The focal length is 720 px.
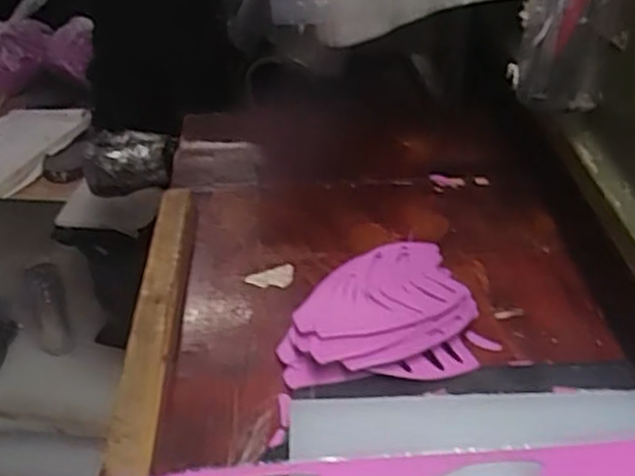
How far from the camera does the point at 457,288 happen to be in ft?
1.937

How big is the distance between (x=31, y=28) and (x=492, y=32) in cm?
97.9

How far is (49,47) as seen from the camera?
1.440 meters

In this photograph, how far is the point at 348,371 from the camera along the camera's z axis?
55.0cm

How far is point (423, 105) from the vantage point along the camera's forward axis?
3.734 feet

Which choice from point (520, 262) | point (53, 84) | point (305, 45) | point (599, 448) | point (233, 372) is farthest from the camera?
point (53, 84)

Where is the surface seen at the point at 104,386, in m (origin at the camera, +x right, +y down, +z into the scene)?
(-0.421, 0.293, 1.422)

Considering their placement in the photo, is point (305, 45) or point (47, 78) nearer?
point (305, 45)

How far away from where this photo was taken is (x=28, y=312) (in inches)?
55.84

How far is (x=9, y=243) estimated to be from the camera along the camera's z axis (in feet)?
4.009

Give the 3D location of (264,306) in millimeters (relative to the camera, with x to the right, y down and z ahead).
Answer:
(-48, 61, 645)

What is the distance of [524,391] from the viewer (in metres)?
0.512

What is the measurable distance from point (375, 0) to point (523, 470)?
0.398 metres

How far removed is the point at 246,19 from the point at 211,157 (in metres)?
0.266

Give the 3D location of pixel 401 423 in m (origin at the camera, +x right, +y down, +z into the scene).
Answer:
(0.058, 0.129, 0.502)

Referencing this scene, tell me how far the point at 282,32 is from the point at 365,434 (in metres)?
0.694

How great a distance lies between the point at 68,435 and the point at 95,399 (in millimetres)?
82

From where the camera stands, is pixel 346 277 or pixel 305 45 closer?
pixel 346 277

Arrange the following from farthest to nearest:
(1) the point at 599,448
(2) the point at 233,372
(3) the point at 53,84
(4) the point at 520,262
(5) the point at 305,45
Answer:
(3) the point at 53,84 > (5) the point at 305,45 > (4) the point at 520,262 > (2) the point at 233,372 > (1) the point at 599,448

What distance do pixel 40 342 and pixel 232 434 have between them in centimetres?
104.9

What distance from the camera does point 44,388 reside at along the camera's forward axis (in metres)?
1.407

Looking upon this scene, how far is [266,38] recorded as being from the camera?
105.5 cm
